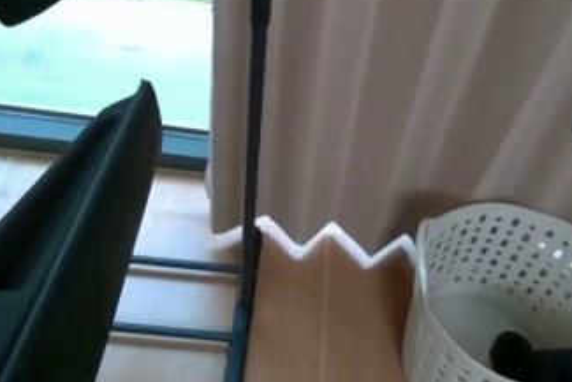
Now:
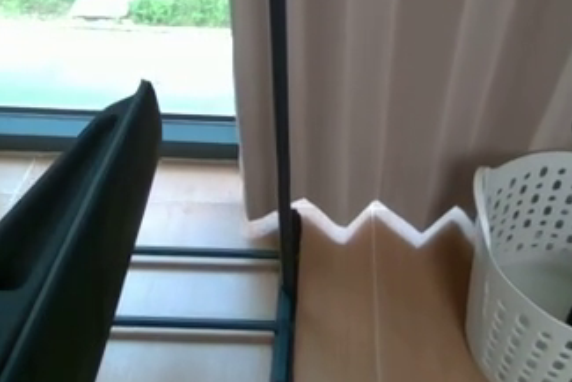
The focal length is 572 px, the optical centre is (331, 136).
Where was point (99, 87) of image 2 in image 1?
[77, 90]
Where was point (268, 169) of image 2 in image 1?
[236, 185]
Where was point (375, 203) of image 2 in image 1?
[332, 224]
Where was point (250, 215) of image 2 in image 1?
[215, 228]
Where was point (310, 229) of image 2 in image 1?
[270, 246]
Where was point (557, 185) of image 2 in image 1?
[493, 230]
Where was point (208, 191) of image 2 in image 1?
[177, 201]
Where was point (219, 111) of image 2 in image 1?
[192, 124]
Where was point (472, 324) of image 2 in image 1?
[406, 351]
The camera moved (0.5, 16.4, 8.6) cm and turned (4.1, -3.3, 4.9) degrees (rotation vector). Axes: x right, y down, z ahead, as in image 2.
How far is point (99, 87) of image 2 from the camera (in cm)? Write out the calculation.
Match in image 1: (77, 90)
Lens distortion: small
Without the rotation = (77, 90) rotated by (-4.1, 3.3, -4.9) degrees = (115, 151)
Disparity in y = 151 − 87 = 64 px
Pixels from centre = 151 − 136 = 15 px
Depth = (focal length × move down − pixels from centre × move ahead) / disparity = (572 × 16.4 − 15 × 8.6) / 64 = (9380.8 − 129) / 64 = 9251.8 / 64 = 144.6 cm
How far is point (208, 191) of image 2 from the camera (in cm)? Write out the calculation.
Match in image 1: (177, 201)
Lens distortion: small
Without the rotation = (177, 201) rotated by (-4.1, 3.3, -4.9) degrees = (218, 253)
Disparity in y = 253 − 191 = 62 px
Pixels from centre = 253 − 136 = 117 px
Depth = (focal length × move down − pixels from centre × move ahead) / disparity = (572 × 16.4 − 117 × 8.6) / 62 = (9380.8 − 1006.2) / 62 = 8374.6 / 62 = 135.1 cm
